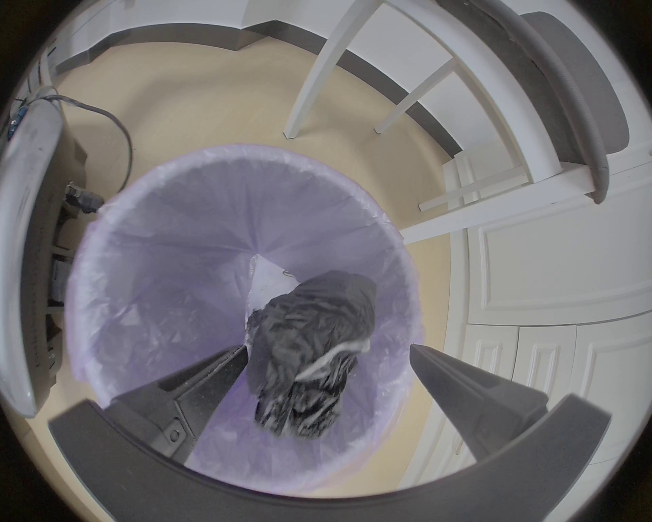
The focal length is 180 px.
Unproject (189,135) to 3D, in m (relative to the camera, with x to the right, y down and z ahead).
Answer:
(-0.289, -0.269, 0.264)

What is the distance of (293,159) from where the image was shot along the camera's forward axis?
0.321 feet

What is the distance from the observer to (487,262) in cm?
47.7

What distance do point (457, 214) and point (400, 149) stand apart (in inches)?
23.52

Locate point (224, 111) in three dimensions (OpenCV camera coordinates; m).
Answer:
(-0.241, -0.357, 0.305)

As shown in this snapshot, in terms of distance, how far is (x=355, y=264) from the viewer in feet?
0.51

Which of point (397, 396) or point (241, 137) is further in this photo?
point (241, 137)

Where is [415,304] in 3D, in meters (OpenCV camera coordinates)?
(0.072, 0.035, 0.130)

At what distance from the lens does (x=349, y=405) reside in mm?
118

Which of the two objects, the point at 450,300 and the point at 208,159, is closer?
the point at 208,159

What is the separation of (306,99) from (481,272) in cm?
71.9

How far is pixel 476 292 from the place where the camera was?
0.49 meters

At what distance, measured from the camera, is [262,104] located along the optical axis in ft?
1.16

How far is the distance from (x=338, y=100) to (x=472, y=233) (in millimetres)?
705

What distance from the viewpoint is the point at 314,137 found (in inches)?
16.15

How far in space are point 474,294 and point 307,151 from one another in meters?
0.69

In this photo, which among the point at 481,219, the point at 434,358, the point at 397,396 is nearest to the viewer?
the point at 434,358

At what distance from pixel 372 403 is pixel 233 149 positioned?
19.6 cm

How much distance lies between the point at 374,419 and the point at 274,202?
0.596 ft

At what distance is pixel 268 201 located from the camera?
0.13m

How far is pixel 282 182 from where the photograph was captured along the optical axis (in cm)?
11.1

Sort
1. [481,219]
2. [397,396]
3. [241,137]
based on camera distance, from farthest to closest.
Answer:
1. [241,137]
2. [481,219]
3. [397,396]

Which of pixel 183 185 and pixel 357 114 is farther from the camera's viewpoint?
pixel 357 114
